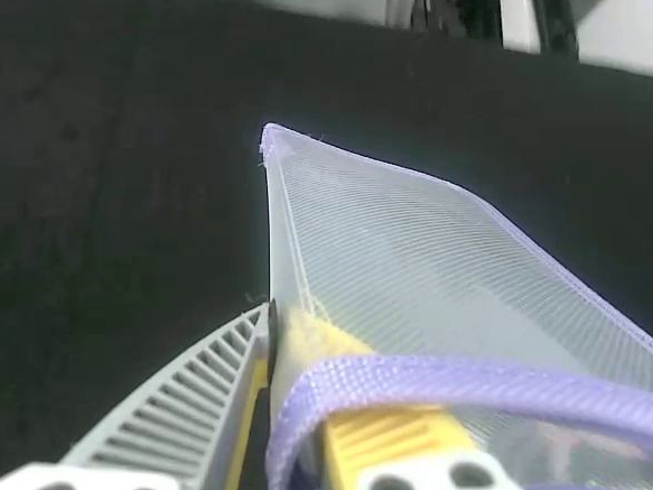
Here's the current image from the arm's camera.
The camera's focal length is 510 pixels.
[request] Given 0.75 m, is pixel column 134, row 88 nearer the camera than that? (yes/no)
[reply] yes
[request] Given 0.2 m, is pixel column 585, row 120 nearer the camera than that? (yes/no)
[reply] no
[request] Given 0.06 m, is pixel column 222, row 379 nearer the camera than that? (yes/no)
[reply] no
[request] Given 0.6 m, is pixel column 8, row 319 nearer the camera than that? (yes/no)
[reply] yes
